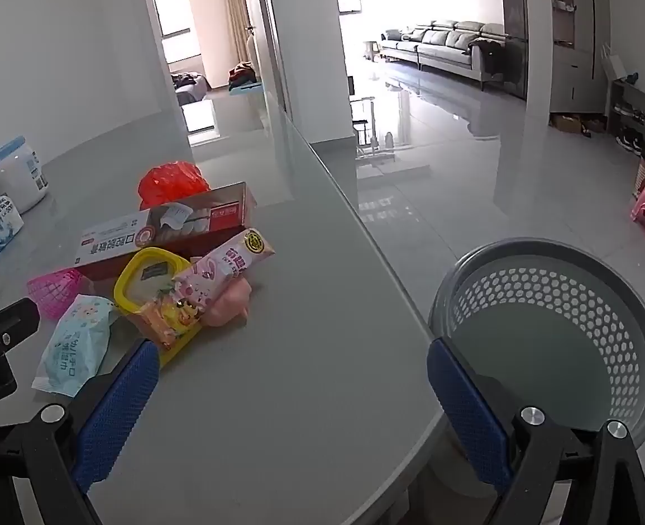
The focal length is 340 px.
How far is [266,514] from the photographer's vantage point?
0.157m

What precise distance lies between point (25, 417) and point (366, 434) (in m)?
0.291

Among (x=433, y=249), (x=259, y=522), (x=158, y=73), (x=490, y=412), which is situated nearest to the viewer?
(x=490, y=412)

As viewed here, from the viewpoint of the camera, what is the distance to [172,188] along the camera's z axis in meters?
0.352

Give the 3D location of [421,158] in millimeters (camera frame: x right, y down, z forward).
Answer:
(697, -711, 2240)

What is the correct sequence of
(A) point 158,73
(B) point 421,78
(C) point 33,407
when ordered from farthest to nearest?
1. (B) point 421,78
2. (A) point 158,73
3. (C) point 33,407

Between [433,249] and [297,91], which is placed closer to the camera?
[433,249]

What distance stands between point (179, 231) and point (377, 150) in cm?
231.5

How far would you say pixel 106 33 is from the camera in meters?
1.448

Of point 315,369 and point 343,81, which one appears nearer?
point 315,369

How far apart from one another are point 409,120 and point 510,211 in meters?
1.616

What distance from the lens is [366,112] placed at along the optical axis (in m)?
3.177

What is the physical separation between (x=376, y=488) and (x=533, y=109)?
3.805 m

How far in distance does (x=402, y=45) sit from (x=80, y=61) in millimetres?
5474

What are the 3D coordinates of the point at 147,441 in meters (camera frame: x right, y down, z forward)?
(-0.119, 0.126, 0.193)

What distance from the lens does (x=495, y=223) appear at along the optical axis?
159.3 centimetres

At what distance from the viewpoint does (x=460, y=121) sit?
9.187 ft

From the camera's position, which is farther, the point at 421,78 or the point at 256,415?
the point at 421,78

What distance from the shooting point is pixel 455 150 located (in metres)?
2.316

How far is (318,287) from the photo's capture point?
0.300 metres

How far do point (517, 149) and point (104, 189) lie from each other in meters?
2.701

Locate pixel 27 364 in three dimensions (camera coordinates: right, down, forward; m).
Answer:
(-0.297, 0.108, 0.242)

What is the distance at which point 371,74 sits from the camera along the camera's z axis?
4763mm
